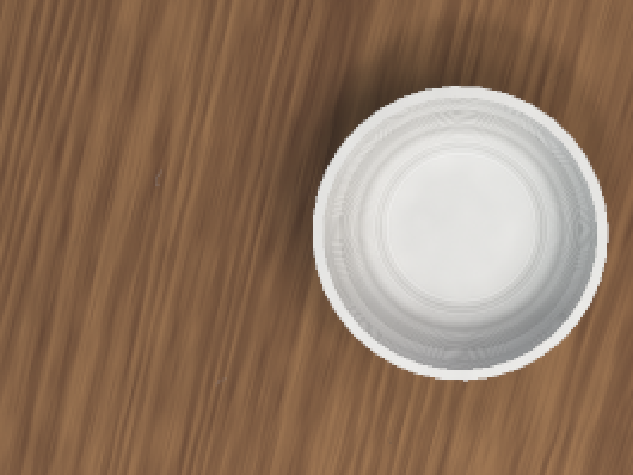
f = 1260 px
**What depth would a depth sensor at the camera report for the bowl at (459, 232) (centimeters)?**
approximately 37.5 centimeters

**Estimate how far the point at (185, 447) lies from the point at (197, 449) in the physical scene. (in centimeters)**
approximately 0.4 centimeters

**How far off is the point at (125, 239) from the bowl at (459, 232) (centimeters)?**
approximately 10.1 centimeters

